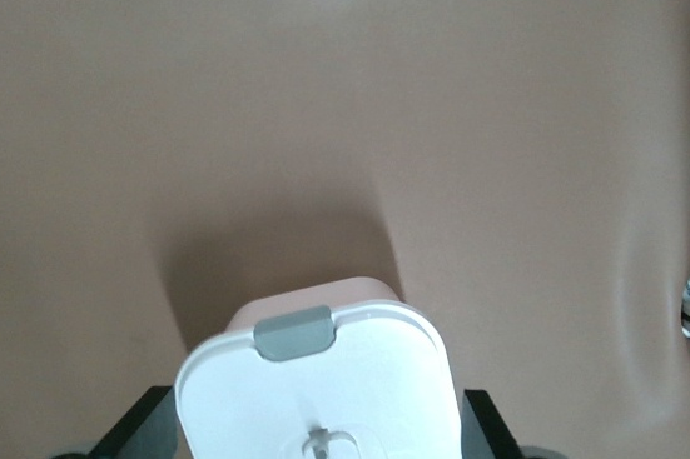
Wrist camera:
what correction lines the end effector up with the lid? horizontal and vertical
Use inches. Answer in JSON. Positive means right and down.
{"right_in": -0.7, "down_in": 4.7}

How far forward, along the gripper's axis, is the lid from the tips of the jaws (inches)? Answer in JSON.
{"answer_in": 9.5}

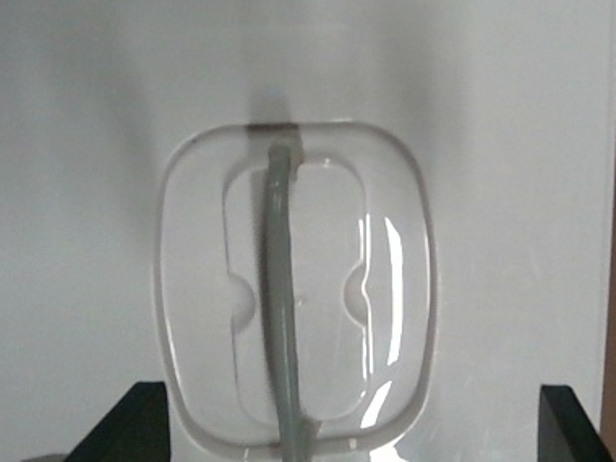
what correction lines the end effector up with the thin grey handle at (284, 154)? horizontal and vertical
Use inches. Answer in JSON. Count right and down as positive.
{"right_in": -1.0, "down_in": -2.7}

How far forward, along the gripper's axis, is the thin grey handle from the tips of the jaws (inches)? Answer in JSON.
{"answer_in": 1.6}

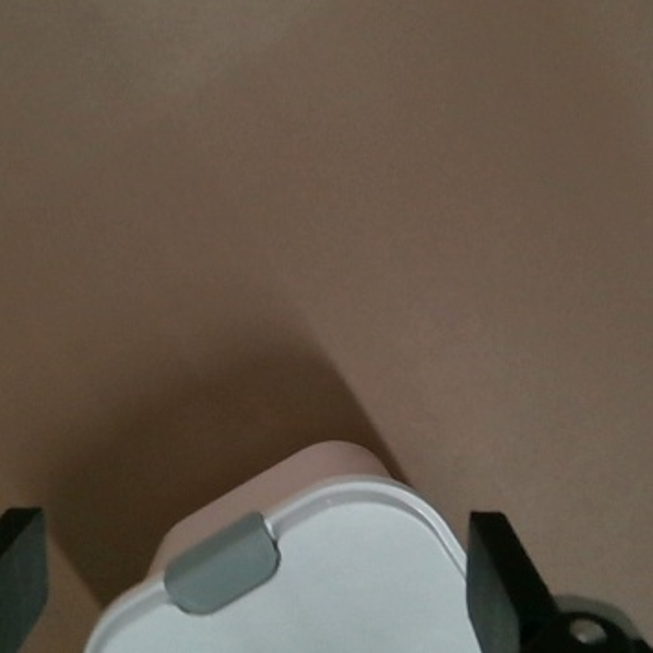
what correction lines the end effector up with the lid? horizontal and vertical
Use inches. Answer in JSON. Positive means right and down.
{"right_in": 0.9, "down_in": 5.5}

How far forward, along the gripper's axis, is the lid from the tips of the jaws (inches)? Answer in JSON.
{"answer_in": 9.1}

